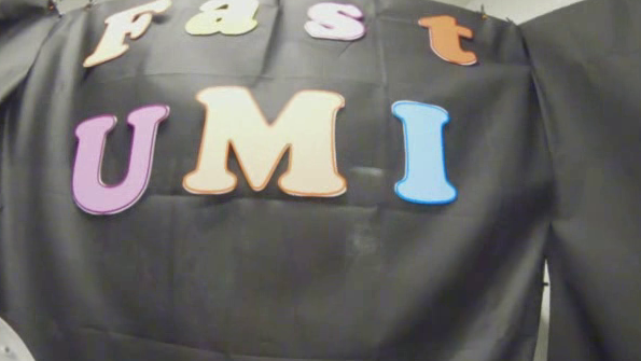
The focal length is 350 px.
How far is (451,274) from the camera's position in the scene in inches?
27.76

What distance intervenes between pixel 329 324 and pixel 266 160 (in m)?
0.40

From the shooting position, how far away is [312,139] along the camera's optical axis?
74.8 centimetres

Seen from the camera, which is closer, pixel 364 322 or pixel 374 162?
pixel 364 322

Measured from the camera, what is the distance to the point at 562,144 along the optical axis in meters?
0.87

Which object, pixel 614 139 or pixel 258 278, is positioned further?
pixel 614 139

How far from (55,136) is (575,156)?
1.43 meters

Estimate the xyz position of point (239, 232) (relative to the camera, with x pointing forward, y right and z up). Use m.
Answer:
(0.681, -0.161, -0.113)

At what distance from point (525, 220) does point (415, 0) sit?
2.861ft

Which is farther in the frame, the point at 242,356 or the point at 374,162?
the point at 374,162

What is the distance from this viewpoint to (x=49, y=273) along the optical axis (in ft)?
2.10

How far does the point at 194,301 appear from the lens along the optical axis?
2.097 ft

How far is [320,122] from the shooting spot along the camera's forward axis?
767mm

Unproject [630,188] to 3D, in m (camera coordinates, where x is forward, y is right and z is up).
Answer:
(0.668, 0.804, 0.045)

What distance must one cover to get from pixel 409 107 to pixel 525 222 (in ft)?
1.46

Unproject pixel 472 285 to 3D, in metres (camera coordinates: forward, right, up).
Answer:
(0.721, 0.350, -0.261)

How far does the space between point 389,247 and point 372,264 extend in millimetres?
56

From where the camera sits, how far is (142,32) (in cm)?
84.3

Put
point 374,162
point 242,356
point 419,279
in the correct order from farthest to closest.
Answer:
point 374,162
point 419,279
point 242,356

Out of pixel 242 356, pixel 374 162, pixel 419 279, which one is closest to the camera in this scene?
pixel 242 356

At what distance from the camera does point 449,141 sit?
816 mm

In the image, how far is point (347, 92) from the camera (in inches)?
32.13

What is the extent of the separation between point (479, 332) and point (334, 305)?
37.1cm
